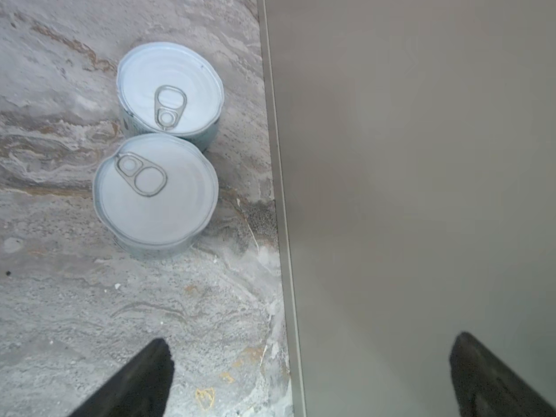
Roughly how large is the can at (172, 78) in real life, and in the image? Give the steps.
Physical size ≈ 7.1 cm
Edge pixels: (161, 132), (179, 44)
Size in the image = √((179 - 161)² + (132 - 44)²) = 90 px
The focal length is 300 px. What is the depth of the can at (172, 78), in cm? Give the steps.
Depth = focal length × physical size / size in the image = 300 × 7.1 / 90 = 23.7 cm
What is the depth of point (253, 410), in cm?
23.5
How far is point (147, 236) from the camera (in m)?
0.19
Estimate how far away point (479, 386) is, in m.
0.08
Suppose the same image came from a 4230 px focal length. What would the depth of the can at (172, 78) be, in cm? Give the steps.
Depth = focal length × physical size / size in the image = 4230 × 7.1 / 90 = 333.7 cm
